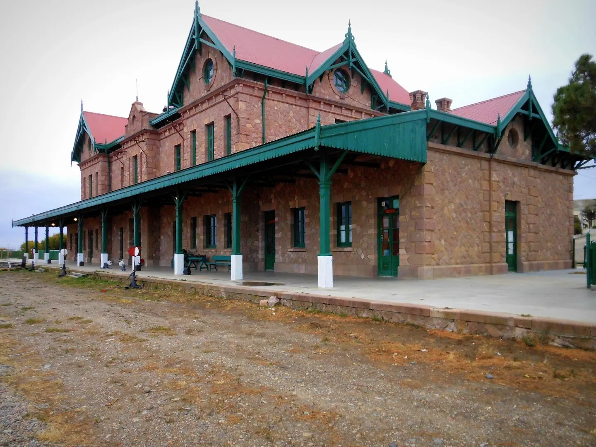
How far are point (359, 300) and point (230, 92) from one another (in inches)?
492

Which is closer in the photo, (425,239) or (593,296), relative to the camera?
(593,296)

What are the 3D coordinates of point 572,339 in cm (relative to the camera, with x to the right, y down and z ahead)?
(336, 142, 563)

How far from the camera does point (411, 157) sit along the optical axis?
12.4 m

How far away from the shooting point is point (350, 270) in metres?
14.9

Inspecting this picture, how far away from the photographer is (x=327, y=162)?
1138 cm

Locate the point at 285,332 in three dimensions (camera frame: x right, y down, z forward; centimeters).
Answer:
(-20, 175, 739)

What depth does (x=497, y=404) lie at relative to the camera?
158 inches

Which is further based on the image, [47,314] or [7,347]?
[47,314]

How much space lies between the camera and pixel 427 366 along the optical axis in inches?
207

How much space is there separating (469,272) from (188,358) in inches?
423

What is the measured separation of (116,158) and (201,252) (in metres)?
13.2

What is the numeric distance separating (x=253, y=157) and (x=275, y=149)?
1.13m

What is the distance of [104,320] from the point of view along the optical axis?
8.84m

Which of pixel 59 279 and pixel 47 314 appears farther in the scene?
pixel 59 279

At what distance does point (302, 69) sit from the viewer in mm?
19766

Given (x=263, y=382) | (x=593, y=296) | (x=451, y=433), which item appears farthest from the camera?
(x=593, y=296)

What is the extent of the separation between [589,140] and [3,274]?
1112 inches

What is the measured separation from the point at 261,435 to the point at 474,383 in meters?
2.37

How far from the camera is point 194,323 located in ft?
27.5

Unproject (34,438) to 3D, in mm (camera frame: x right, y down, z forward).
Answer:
(-1967, 1608, 3436)

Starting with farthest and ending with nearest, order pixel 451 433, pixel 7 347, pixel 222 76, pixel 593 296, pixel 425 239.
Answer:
pixel 222 76
pixel 425 239
pixel 593 296
pixel 7 347
pixel 451 433

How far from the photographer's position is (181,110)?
21688 millimetres
